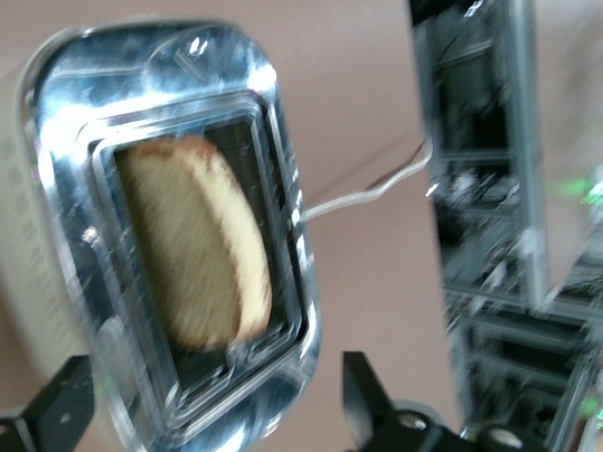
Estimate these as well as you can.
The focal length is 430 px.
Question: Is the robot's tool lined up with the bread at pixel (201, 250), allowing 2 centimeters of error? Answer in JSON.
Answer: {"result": false}

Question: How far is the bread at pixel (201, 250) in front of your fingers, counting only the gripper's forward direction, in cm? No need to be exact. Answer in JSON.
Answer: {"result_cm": 3}

